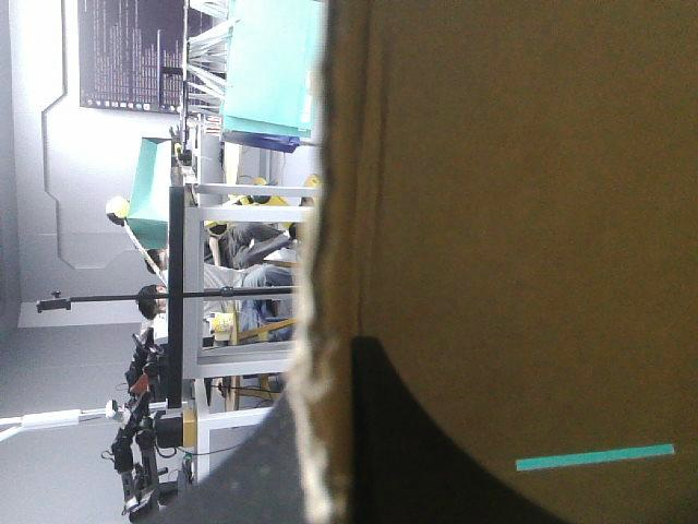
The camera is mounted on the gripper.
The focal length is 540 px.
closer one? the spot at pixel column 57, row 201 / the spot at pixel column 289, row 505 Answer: the spot at pixel column 289, row 505
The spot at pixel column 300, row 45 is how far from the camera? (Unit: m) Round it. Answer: about 1.7 m
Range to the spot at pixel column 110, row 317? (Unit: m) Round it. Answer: about 4.5 m
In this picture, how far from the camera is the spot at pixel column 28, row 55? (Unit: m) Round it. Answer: about 4.2 m
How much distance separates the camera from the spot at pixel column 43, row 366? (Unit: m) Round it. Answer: about 4.0 m
